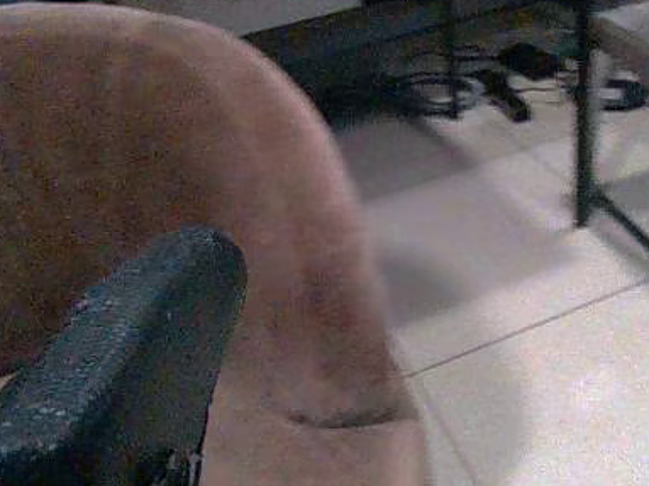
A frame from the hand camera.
Query: Of pixel (105, 322) and pixel (204, 97), which one is farther from the camera?
Result: Pixel (204, 97).
Query: From pixel (488, 469), how far is pixel (326, 226)?
Result: 24 inches.
Query: the depth at pixel (488, 469)?
Result: 40 inches.
Query: How far is pixel (326, 226) from where the picture was taken?
Result: 23 inches.
Query: At what distance from the camera does pixel (87, 232) appear?
Result: 29 inches.
Query: how about pixel (204, 185), is it farther than 50 inches from the camera
Answer yes or no.
Result: No.
Query: Tell me the distance from the viewpoint to pixel (2, 105).
Result: 29 inches.
Query: Now find how far pixel (2, 105) is from pixel (204, 185).
Result: 10 inches.
